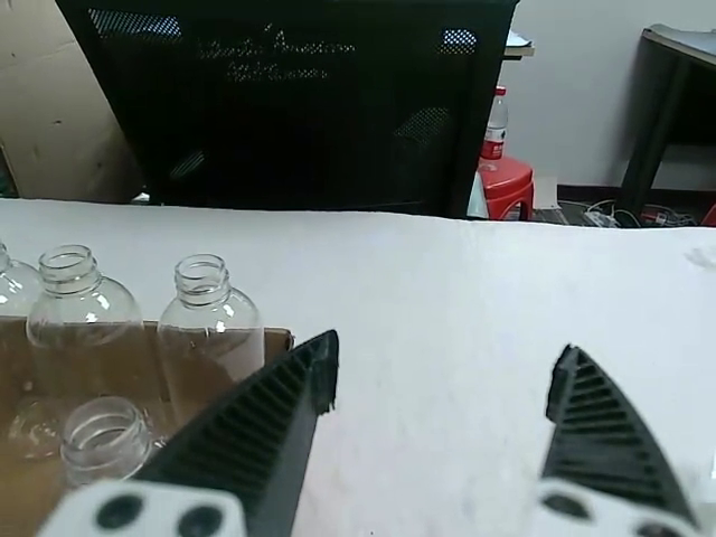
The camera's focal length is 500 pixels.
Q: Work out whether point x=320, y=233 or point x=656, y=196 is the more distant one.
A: point x=656, y=196
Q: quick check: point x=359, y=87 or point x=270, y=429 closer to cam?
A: point x=270, y=429
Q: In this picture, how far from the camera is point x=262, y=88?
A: 52.4 centimeters
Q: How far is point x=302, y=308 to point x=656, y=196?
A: 215.1 centimeters
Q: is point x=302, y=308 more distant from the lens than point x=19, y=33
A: no
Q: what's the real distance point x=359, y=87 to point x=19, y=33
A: 89.6 centimeters
